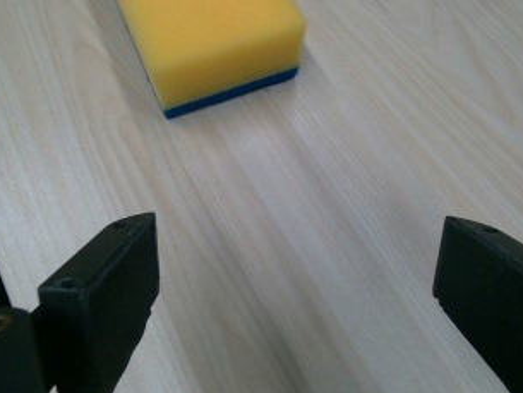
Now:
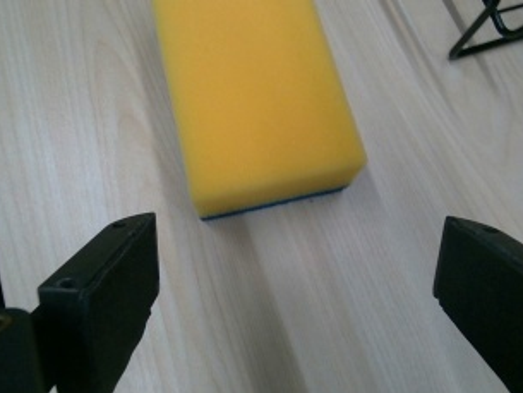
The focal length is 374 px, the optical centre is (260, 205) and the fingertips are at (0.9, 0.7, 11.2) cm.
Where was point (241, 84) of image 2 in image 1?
out of view
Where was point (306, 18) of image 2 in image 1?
out of view
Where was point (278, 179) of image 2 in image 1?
[229, 46]
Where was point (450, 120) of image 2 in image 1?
[379, 12]
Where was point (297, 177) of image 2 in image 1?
[246, 43]
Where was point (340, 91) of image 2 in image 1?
out of view
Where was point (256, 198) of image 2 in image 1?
[212, 79]
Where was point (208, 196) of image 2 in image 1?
[164, 68]
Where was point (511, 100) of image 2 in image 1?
out of view
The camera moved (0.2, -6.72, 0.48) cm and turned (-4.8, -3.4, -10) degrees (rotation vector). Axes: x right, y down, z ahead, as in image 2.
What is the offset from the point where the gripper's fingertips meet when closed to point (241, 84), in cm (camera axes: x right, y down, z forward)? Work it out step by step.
Match in image 1: out of view, so can't triangulate
Estimated depth ≈ 14.6 cm
Right of the camera = (x - centre x) * depth / focal length = (241 - 260) * 14.6 / 374 = -0.7 cm
Down from the camera = (y - centre y) * depth / focal length = (84 - 205) * 14.6 / 374 = -4.7 cm
Offset = (right, down, depth) - fingertips = (-0.7, -4.7, 14.6) - (0.9, 0.7, 11.2) = (-1.6, -5.4, 3.4) cm
If I closed now, would that point be between the fingertips? no
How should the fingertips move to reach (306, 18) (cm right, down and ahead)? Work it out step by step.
Match in image 1: out of view, so can't triangulate
Estimated depth ≈ 15.6 cm
Right of the camera = (x - centre x) * depth / focal length = (306 - 260) * 15.6 / 374 = 1.9 cm
Down from the camera = (y - centre y) * depth / focal length = (18 - 205) * 15.6 / 374 = -7.8 cm
Offset = (right, down, depth) - fingertips = (1.9, -7.8, 15.6) - (0.9, 0.7, 11.2) = (1.0, -8.5, 4.4) cm
If I closed now, would that point be between the fingertips? no
